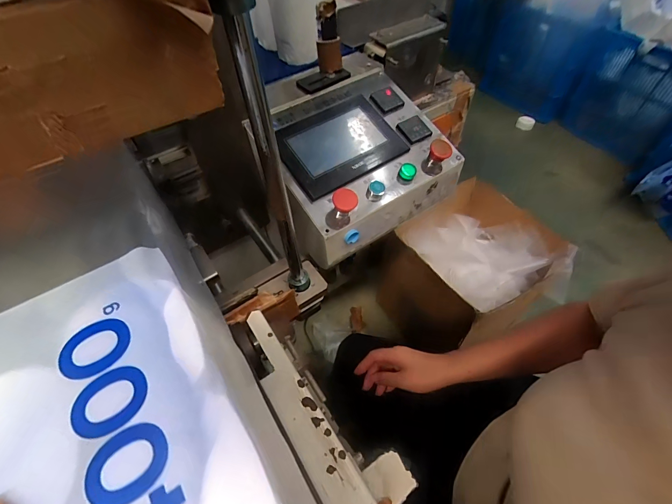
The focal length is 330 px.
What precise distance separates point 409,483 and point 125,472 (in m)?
0.250

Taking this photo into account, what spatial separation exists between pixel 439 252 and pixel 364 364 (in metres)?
0.640

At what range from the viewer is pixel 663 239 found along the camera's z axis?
1382 mm

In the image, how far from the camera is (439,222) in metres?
1.051

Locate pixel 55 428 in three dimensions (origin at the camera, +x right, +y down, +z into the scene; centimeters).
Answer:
(-14.8, 9.3, 17.4)

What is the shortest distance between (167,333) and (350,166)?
1.399 ft

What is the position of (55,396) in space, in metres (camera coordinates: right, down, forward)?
(-0.156, 0.080, 0.183)

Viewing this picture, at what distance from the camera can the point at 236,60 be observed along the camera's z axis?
25.5 centimetres

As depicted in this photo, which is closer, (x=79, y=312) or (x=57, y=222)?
(x=79, y=312)

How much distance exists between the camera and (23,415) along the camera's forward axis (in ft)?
0.584

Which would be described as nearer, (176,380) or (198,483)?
(198,483)

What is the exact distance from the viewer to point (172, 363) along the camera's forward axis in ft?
0.628

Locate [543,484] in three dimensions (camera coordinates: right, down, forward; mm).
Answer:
(147, 164, 233)

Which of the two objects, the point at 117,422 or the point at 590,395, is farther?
the point at 590,395

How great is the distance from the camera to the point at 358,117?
595mm

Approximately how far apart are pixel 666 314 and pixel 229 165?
0.596 metres

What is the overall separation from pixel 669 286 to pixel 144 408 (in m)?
0.338

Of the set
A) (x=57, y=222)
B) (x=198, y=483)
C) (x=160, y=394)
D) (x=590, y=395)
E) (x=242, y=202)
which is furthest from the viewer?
(x=242, y=202)

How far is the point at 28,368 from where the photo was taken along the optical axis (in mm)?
191

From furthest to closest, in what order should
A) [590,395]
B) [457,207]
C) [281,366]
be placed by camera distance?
[457,207], [281,366], [590,395]

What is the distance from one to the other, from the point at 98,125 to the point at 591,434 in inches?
14.55

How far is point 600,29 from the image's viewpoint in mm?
1548

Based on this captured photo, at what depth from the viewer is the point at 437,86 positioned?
85.5 centimetres
